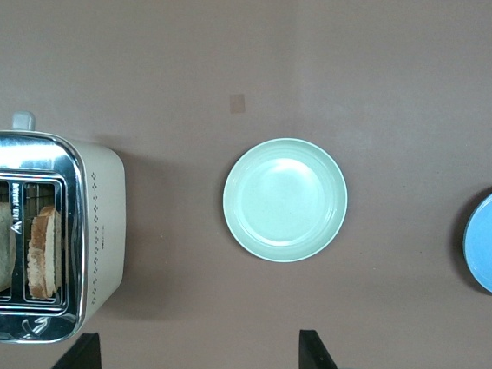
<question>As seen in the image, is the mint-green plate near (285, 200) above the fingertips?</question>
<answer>Yes.</answer>
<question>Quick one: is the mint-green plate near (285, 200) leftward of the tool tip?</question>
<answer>No.</answer>
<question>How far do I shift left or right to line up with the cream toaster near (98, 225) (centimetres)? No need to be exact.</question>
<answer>Left by 15 centimetres.</answer>
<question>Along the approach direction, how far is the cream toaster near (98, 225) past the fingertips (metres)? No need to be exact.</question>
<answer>0.26 metres.</answer>
